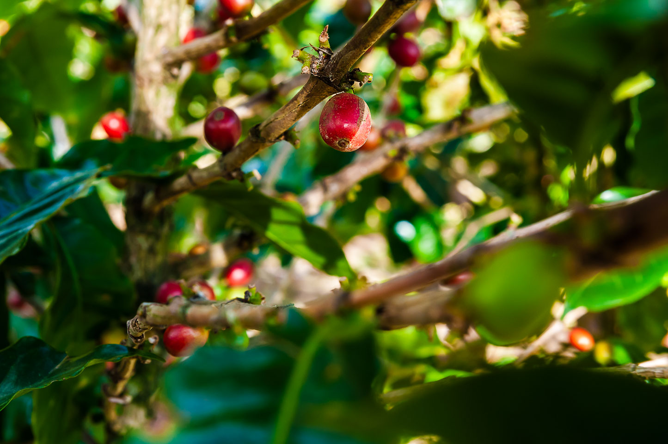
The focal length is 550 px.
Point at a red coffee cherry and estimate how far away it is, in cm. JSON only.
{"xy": [345, 121], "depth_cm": 13.2}
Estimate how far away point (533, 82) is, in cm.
12.9
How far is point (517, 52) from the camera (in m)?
0.125
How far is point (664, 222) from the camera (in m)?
0.085
